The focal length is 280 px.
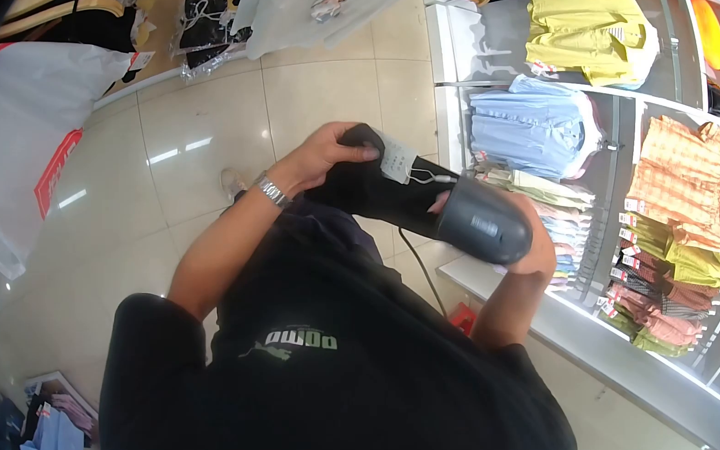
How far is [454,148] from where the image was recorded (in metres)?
1.492

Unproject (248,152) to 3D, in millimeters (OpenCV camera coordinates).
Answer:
(-472, -310, 1103)

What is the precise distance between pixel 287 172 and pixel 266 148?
88.1cm

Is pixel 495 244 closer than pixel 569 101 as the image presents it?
Yes

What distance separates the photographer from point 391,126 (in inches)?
54.35

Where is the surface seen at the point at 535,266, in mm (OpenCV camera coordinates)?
(192, 44, 263)

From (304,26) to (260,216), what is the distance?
45.9cm

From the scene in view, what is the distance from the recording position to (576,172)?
95.4 centimetres

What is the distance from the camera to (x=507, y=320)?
0.350 meters

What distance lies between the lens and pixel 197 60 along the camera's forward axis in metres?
0.800

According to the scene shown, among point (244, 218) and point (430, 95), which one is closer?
point (244, 218)

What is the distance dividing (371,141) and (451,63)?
51.61 inches

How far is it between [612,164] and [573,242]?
419 millimetres

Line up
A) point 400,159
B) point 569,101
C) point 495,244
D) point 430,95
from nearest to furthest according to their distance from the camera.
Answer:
point 495,244 → point 400,159 → point 569,101 → point 430,95

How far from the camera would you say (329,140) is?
344 millimetres

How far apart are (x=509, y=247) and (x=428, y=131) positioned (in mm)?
1395

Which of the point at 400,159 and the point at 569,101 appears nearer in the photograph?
the point at 400,159

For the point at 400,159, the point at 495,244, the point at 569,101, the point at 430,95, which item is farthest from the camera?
the point at 430,95

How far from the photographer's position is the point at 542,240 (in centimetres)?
25.6

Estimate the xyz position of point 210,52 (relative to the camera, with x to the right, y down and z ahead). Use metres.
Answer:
(-0.571, -0.654, 0.801)

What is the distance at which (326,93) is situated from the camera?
3.899ft

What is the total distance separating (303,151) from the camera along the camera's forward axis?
0.351m

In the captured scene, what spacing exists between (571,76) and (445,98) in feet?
2.297
